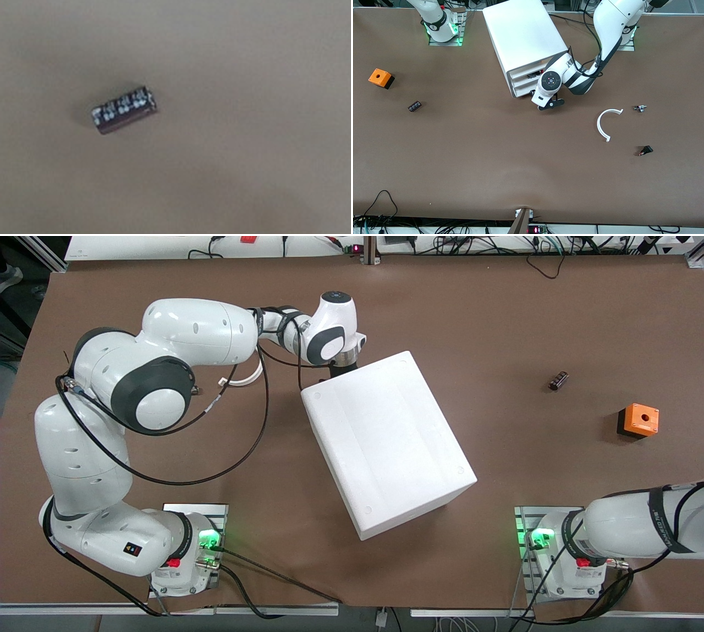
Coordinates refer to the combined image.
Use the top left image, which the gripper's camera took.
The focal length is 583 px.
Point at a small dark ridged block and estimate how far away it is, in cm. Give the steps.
Pixel: (125, 107)
Endpoints: (93, 122), (155, 97)
Size in pixels = sqrt((155 - 93)^2 + (122 - 97)^2) = 67 px
True size ≈ 6.8 cm
Depth = focal length * true size / size in pixels = 583 * 6.8 / 67 = 59.2 cm
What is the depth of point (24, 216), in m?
0.64
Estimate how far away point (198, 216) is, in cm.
63.2
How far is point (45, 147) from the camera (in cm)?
62.0
